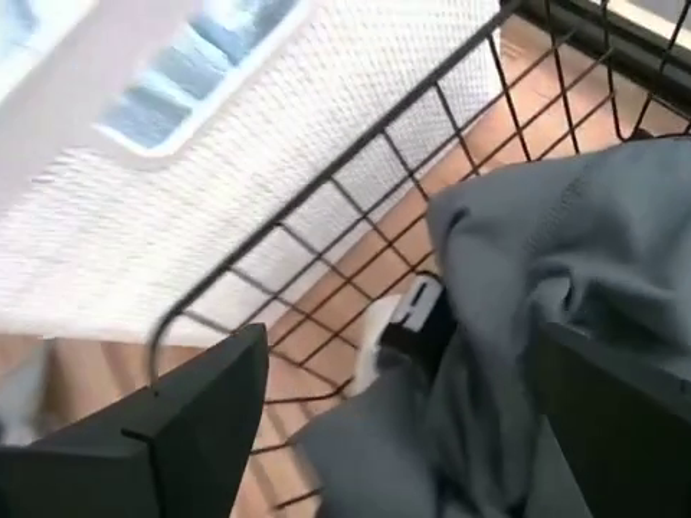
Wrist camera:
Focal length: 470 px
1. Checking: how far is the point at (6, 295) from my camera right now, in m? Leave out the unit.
0.17
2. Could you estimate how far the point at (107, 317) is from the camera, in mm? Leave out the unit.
211
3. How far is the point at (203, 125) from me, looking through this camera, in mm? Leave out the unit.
172
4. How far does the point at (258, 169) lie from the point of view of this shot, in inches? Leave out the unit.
8
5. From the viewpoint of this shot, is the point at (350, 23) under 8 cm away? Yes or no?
no
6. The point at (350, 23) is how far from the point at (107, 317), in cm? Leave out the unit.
16
